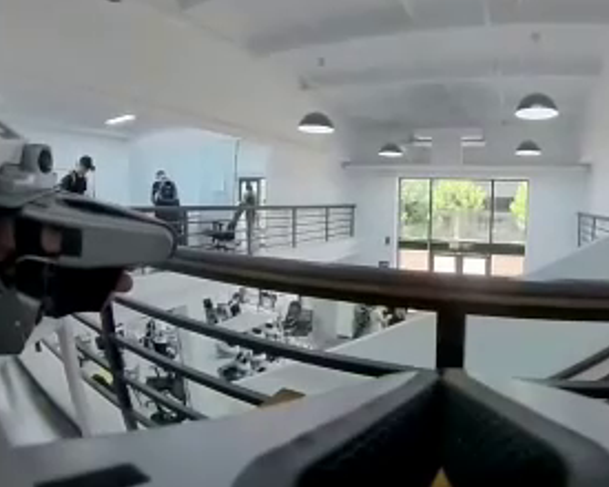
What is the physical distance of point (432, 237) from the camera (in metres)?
5.690

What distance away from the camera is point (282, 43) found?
4.664 meters

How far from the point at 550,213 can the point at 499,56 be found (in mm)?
2915

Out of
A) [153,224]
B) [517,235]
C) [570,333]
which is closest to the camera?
[153,224]

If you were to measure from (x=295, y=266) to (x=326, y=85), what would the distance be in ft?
17.469

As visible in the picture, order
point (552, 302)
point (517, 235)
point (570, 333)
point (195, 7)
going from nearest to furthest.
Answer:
point (552, 302) < point (570, 333) < point (195, 7) < point (517, 235)

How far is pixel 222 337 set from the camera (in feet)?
3.381

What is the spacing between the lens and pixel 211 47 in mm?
4686

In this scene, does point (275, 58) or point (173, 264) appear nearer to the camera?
point (173, 264)

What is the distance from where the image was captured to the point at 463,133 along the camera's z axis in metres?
5.180

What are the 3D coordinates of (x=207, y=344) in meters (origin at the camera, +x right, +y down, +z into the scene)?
(-1.456, 1.446, 5.193)

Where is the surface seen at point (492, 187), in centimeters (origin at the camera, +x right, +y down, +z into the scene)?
(319.7, -96.2, 512.5)

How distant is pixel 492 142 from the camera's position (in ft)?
16.699

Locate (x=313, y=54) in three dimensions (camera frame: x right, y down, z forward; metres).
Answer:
(-0.033, -2.868, 4.857)

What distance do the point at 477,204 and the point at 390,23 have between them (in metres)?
3.367

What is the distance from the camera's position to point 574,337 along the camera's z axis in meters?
1.524

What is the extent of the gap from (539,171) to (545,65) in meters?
1.907

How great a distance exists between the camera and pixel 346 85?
17.223 feet

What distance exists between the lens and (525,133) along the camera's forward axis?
4811 millimetres

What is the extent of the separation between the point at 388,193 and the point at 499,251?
90.51 inches

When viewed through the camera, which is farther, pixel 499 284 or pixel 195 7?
pixel 195 7

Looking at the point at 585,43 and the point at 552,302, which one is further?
the point at 585,43

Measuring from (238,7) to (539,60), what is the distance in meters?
4.366
